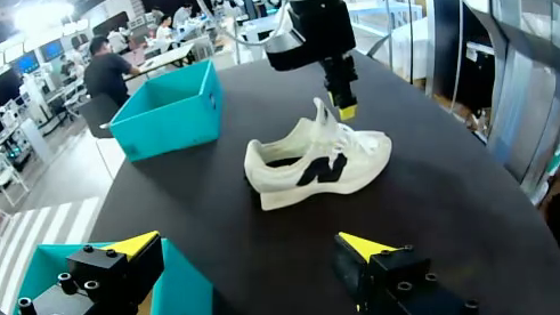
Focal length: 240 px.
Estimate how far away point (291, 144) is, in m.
0.436
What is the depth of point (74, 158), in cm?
279.1
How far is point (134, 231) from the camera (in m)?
0.457
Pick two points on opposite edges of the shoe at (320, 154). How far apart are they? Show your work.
Physical size ≈ 20.6 cm
Opposite edges: (260, 195), (356, 131)
Size in pixels = sqrt((356 - 260)^2 + (195 - 131)^2) = 115 px
